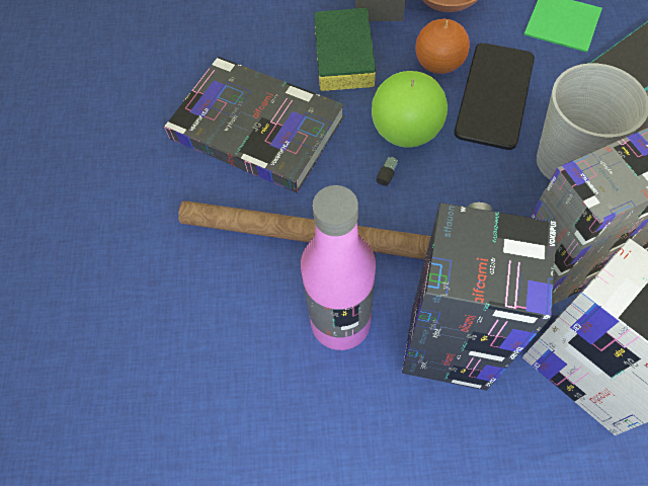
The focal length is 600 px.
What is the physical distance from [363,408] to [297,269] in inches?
6.21

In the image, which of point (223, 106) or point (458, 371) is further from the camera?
point (223, 106)

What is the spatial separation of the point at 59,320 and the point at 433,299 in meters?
0.409

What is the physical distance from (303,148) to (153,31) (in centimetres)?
29.3

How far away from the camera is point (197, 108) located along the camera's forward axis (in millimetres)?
702

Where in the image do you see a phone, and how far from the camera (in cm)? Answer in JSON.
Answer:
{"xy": [495, 96], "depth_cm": 71.1}

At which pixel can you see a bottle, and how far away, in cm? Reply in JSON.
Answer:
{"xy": [338, 271], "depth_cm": 44.5}

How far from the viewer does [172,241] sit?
65.1 centimetres

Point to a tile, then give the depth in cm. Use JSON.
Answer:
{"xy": [564, 22], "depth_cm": 76.7}

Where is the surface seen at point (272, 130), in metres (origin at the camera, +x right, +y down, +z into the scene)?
(-0.058, -0.129, 0.684)

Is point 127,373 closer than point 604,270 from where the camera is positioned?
No

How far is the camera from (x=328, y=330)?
54.1 centimetres

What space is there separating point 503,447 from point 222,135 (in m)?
0.438

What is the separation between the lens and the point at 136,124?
0.725 m

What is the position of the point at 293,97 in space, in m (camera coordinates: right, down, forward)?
(-0.036, -0.170, 0.704)

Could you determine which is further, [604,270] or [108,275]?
[108,275]

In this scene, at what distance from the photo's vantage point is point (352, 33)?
28.89 inches

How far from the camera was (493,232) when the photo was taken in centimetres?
41.0

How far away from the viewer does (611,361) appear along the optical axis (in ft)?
1.516

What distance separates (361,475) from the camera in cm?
53.6

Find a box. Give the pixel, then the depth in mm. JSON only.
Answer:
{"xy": [479, 295], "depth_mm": 390}
